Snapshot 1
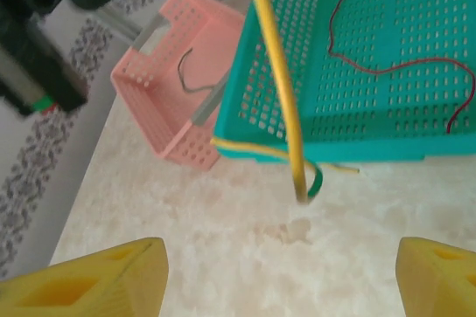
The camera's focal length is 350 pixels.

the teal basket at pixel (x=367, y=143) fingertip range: 6 inches.
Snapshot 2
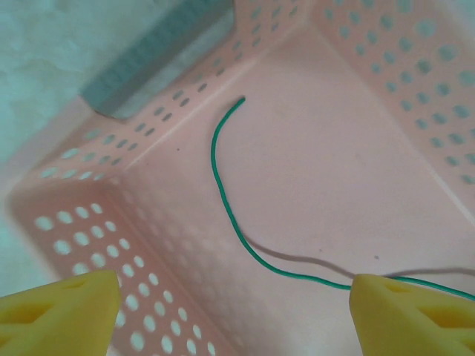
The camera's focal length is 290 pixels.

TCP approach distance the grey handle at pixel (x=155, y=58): 3 inches.
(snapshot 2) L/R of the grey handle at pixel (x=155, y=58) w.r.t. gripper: Left.
